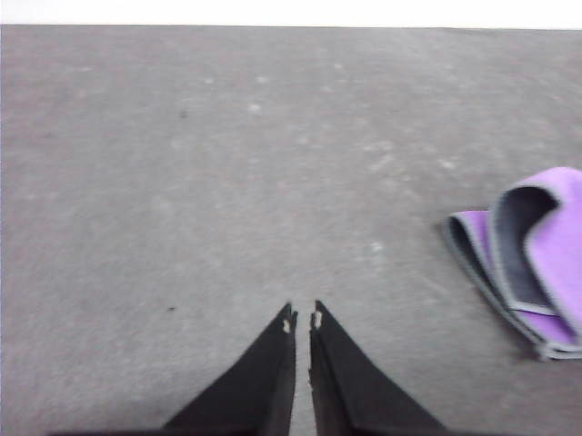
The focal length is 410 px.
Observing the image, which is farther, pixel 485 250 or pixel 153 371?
pixel 485 250

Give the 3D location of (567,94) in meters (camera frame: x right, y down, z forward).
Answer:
(0.358, -0.167, 0.560)

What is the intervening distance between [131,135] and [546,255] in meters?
0.37

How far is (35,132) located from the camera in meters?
0.40

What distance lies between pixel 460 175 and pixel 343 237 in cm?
15.1

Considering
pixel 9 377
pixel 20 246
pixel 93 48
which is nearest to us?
pixel 9 377

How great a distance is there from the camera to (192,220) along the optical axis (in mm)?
323

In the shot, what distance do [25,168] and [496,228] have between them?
382 mm

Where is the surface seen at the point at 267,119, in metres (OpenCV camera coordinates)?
(-0.038, -0.107, 0.450)

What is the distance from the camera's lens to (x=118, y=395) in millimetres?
218

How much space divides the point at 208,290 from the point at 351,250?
0.356 ft

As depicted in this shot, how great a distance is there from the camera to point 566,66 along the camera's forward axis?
63.6 cm

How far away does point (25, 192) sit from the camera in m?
0.33

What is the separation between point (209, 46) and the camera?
588 millimetres

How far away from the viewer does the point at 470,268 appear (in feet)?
0.98

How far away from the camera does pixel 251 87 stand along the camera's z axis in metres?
0.50

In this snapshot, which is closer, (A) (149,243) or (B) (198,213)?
(A) (149,243)

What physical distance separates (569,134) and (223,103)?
15.61 inches

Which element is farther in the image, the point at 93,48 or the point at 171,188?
the point at 93,48

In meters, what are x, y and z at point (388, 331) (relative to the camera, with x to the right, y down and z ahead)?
(0.054, 0.072, 0.261)

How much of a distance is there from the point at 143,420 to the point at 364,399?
175 millimetres

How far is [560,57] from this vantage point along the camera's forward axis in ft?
2.19

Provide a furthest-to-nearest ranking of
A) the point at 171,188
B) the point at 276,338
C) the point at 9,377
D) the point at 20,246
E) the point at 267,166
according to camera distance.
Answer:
1. the point at 267,166
2. the point at 171,188
3. the point at 20,246
4. the point at 9,377
5. the point at 276,338
